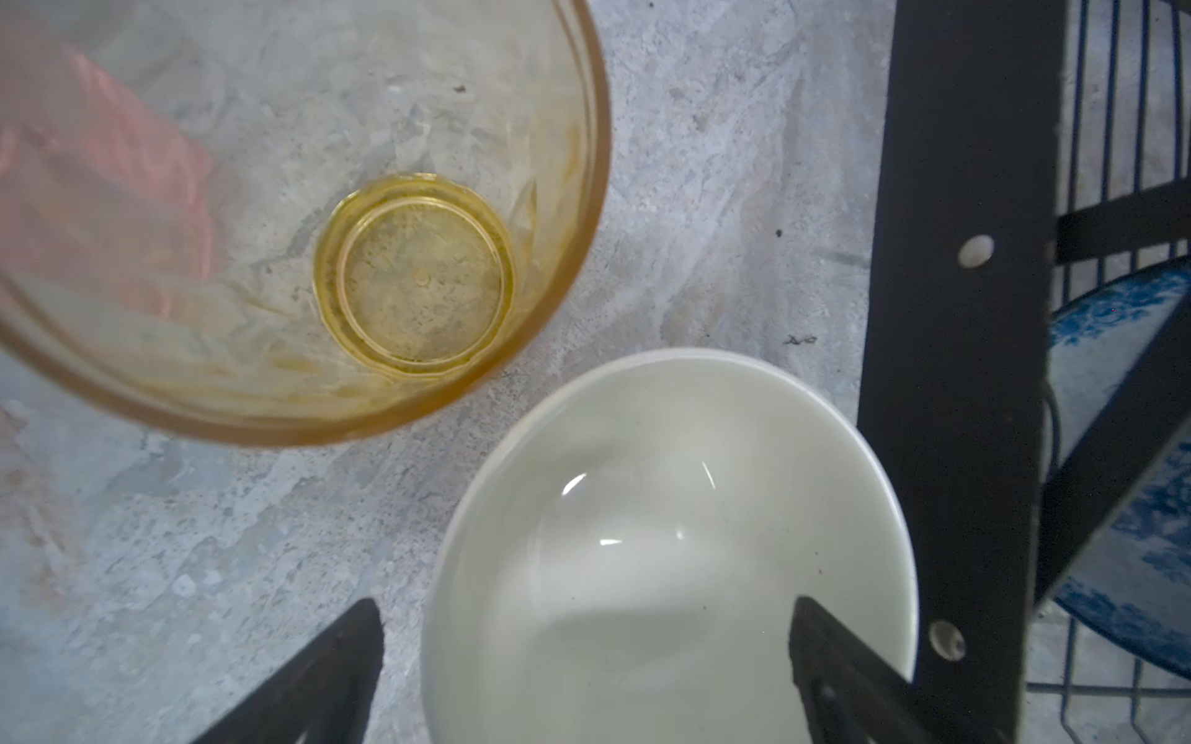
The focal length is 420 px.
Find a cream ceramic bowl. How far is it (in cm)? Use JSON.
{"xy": [684, 494], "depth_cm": 15.0}
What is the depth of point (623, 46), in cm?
15.7
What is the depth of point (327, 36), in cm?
13.8
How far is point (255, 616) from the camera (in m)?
0.129
